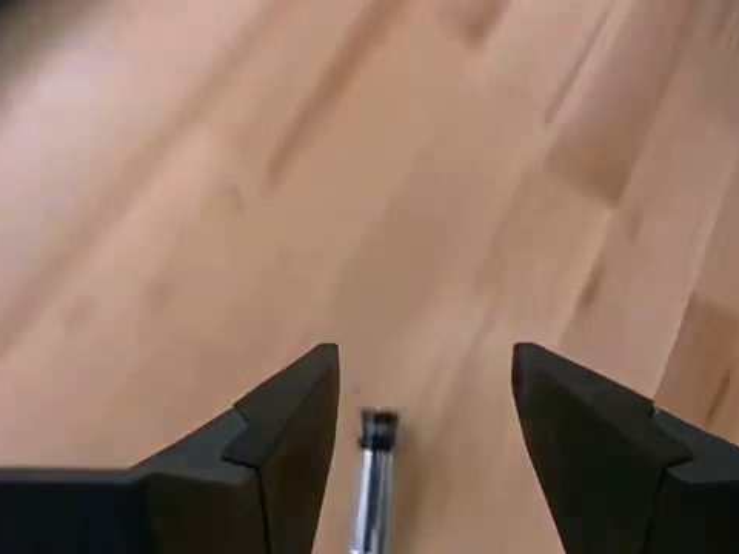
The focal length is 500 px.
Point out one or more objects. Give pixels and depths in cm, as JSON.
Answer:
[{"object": "battery", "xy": [373, 477], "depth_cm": 17.7}]

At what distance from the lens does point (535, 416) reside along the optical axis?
0.305ft

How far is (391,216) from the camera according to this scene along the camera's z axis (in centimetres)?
21.3

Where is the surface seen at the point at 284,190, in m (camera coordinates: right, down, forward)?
(-0.036, -0.037, 0.213)

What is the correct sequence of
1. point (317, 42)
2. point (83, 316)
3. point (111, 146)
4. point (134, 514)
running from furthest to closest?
point (317, 42) → point (111, 146) → point (83, 316) → point (134, 514)

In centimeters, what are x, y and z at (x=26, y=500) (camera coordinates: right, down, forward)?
(-2.5, 1.6, 3.7)

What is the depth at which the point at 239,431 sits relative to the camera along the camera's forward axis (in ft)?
0.219

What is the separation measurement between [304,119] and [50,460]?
0.165 m

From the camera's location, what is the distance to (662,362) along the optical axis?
0.659 ft

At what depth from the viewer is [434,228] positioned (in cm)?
21.3

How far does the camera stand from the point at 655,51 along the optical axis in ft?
0.832

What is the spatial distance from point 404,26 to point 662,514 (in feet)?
0.795

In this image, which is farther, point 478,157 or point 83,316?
point 478,157

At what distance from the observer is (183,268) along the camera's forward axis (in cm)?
19.9

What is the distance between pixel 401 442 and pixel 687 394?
12.0 centimetres

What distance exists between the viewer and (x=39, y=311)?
19.0cm

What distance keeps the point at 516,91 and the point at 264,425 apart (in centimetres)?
22.0
